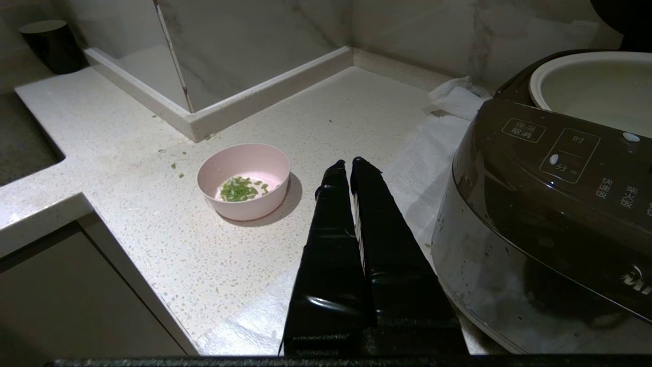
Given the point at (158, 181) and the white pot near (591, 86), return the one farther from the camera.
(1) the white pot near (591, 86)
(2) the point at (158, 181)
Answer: 2
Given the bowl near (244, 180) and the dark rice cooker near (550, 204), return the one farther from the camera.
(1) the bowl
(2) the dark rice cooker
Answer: 1
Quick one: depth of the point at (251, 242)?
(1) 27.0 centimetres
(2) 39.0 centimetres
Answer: 2
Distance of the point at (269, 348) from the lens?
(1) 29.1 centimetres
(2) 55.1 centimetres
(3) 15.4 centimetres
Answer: 1
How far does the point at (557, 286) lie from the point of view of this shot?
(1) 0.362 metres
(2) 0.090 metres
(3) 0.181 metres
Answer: 3
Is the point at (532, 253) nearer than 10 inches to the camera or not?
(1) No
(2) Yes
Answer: 2
